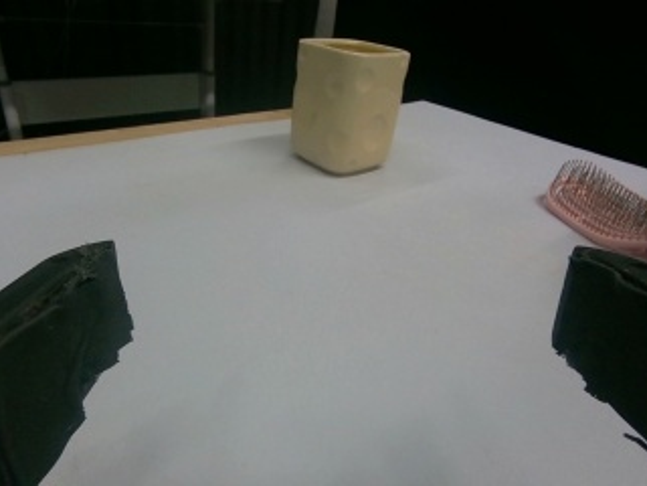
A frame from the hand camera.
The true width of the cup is 0.099 m.
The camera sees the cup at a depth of 0.362 m.
